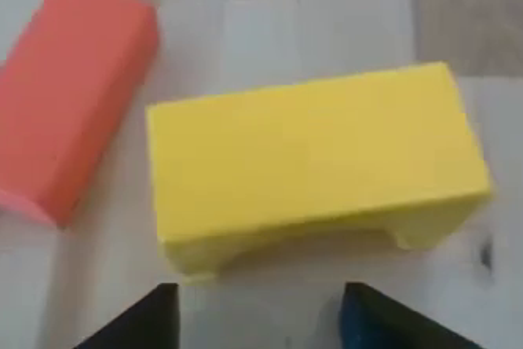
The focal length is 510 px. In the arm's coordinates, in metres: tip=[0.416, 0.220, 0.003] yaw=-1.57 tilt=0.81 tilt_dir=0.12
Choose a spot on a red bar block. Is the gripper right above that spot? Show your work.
Red bar block: at (54, 98)
Going straight down, the gripper lands at: (262, 311)
Gap right in the image: about -0.047 m
Gap up in the image: about 0.047 m
Image right, in the arm's axes = (cos(yaw), sin(yaw)) = (cos(-1.57), sin(-1.57)) = (0.001, -1.000)
Image up, in the arm's axes = (-sin(yaw), cos(yaw)) = (1.000, 0.001)
Move = gap right * image right + gap up * image up = -0.047 * (0.001, -1.000) + 0.047 * (1.000, 0.001) = (0.047, 0.047) m
New position = tip + move = (0.416, 0.220) + (0.047, 0.047) = (0.463, 0.267) m
Distance to move = sqrt(0.047^2 + 0.047^2) = 0.066 m
Lined up (within 0.02 m)? 0.066 >= 0.02, so no
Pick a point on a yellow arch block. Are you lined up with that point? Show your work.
Yellow arch block: at (316, 164)
Going straight down, the gripper lands at: (262, 311)
Gap right in the image: about 0.011 m
Gap up in the image: about 0.019 m
Image right, in the arm's axes = (cos(yaw), sin(yaw)) = (cos(-1.57), sin(-1.57)) = (0.001, -1.000)
Image up, in the arm's axes = (-sin(yaw), cos(yaw)) = (1.000, 0.001)
Move = gap right * image right + gap up * image up = 0.011 * (0.001, -1.000) + 0.019 * (1.000, 0.001) = (0.019, -0.011) m
New position = tip + move = (0.416, 0.220) + (0.019, -0.011) = (0.435, 0.209) m
Distance to move = sqrt(0.019^2 + (-0.011)^2) = 0.022 m
Lined up (within 0.02 m)? 0.022 >= 0.02, so no
